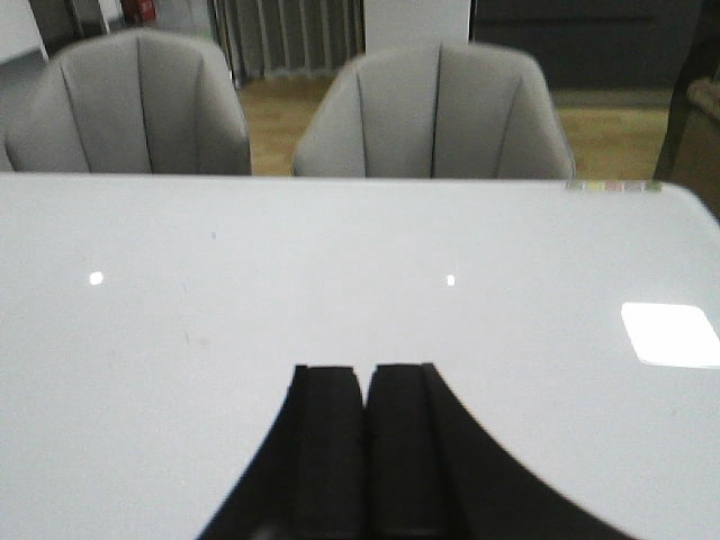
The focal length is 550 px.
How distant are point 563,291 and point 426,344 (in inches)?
7.15

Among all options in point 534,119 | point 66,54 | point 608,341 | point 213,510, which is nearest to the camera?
point 213,510

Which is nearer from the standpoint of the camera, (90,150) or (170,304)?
(170,304)

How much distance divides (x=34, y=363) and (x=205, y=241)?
0.26 metres

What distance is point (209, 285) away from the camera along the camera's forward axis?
0.67 meters

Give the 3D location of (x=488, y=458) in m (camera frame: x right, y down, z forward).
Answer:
(0.020, 0.031, 0.085)

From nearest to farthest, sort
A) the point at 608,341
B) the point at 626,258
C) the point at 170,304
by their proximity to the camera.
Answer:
the point at 608,341, the point at 170,304, the point at 626,258

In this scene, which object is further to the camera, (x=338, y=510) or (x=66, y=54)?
(x=66, y=54)

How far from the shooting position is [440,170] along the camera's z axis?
3.451ft

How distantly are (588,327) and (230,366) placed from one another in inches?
14.63

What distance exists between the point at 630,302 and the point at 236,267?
1.514 feet

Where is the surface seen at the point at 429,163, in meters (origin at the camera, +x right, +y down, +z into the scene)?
(0.139, -0.178, 1.056)

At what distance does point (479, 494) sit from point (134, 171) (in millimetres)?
1290

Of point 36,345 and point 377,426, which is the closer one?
point 377,426

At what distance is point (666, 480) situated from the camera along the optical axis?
43.4 cm

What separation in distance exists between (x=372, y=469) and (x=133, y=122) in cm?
126.8

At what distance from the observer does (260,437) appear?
481 mm

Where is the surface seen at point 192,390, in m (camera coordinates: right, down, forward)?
(-0.155, 0.127, 0.528)

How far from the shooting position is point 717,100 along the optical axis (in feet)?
4.76

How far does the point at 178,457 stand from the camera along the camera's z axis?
0.47 meters

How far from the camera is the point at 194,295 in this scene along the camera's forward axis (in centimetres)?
65.3

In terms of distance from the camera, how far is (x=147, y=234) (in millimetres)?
773

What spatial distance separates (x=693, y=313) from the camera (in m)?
0.59
